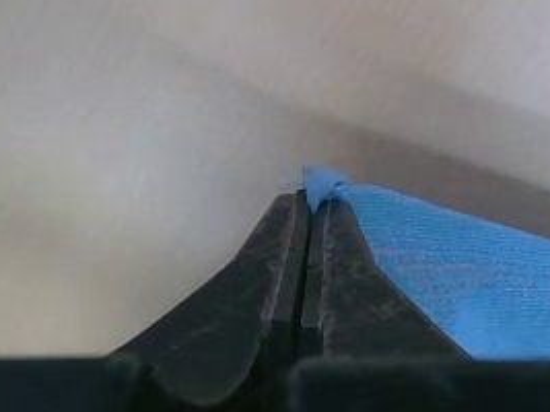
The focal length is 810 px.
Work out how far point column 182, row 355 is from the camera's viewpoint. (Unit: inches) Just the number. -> 3.2
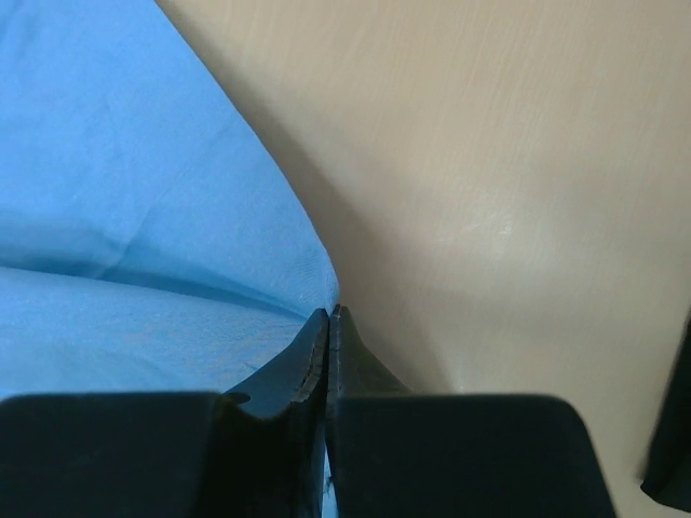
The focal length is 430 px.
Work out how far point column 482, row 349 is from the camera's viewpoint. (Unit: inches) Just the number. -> 7.9
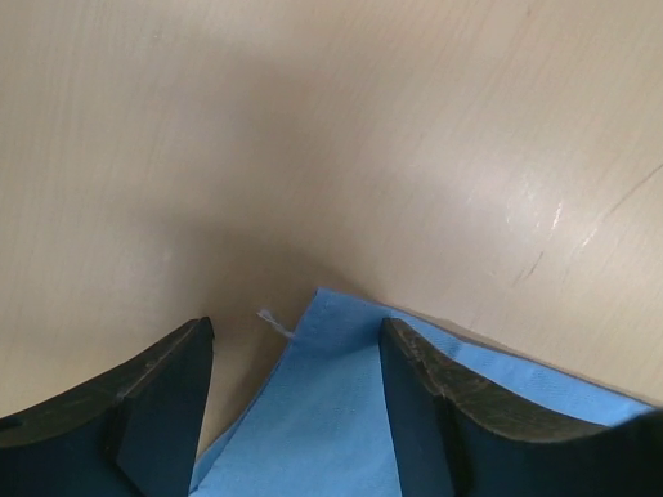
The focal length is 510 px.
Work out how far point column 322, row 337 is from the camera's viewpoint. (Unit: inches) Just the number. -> 5.9
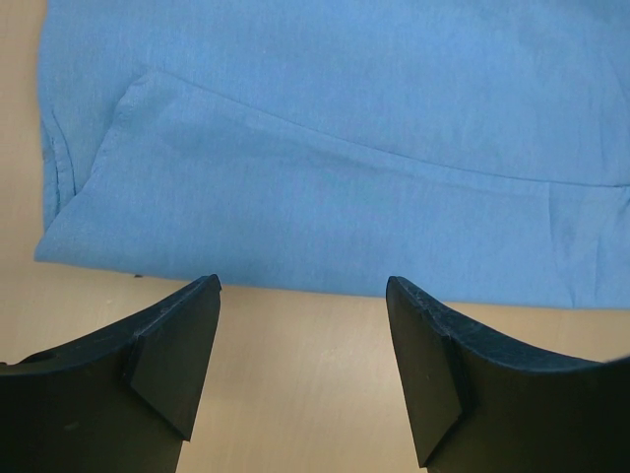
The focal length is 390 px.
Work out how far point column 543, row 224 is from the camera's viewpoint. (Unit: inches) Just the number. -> 10.4
